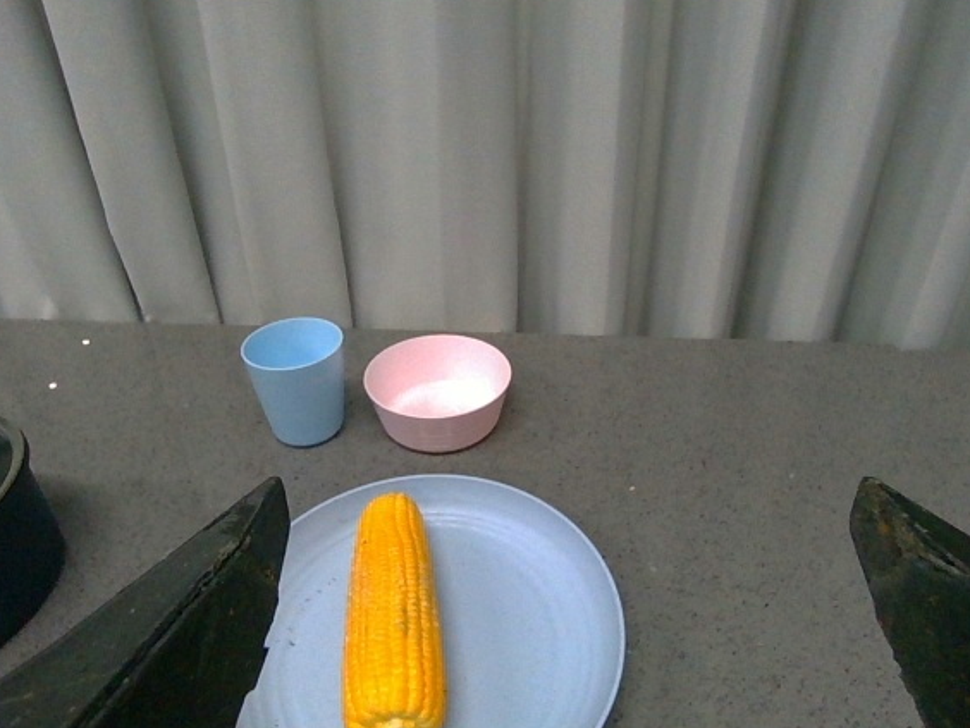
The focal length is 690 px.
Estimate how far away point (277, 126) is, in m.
0.600
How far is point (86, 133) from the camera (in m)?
0.608
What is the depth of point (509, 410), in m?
0.597
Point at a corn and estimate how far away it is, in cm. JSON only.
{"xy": [392, 663], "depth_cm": 33.0}
